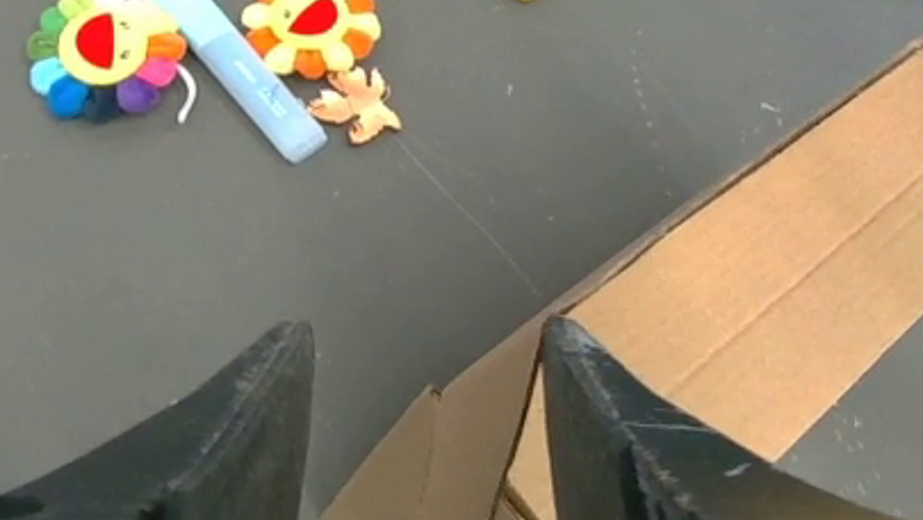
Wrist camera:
Which side edge, right or left, could the flower toy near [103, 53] reach with the shorter sideways trip?
left

If the image is split into two equal columns numbered 0 and 1 from the right, which holds the flower toy, column 1 or column 0?
column 1

To get the box near [753, 306] out of the picture by the longest sideways route, do I slide it left or right?
left

